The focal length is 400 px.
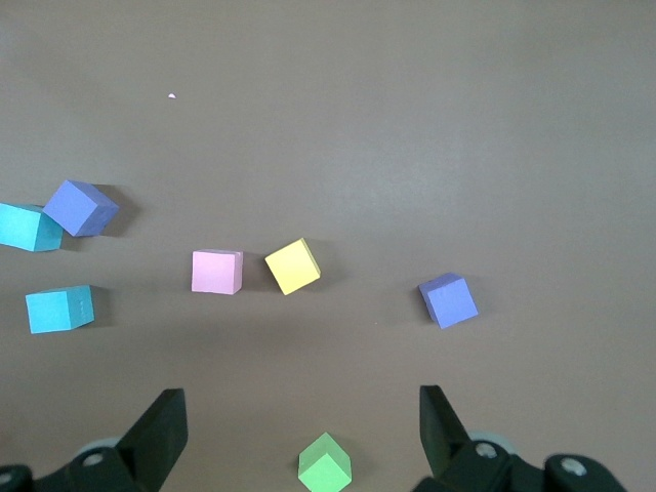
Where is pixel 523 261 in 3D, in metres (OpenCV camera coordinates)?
(0.307, 0.023, 0.629)

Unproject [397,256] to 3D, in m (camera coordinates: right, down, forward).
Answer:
(0.106, 0.015, 0.631)

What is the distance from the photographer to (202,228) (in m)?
0.632

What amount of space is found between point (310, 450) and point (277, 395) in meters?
0.104

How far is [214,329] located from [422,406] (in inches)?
21.73

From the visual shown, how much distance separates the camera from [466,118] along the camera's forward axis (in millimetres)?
612

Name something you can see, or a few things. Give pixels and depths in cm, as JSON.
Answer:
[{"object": "lime-green cube", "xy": [325, 463], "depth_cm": 60.0}]

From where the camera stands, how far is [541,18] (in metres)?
0.599

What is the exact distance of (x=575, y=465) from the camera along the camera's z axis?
94 millimetres

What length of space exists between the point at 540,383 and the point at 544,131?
405 millimetres

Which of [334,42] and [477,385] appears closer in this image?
[334,42]

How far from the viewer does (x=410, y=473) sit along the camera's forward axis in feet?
2.162

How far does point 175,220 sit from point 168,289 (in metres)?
0.112

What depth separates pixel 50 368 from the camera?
65.1cm

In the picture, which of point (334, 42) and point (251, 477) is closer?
point (334, 42)

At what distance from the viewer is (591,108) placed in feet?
1.995

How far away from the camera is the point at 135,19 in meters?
0.606
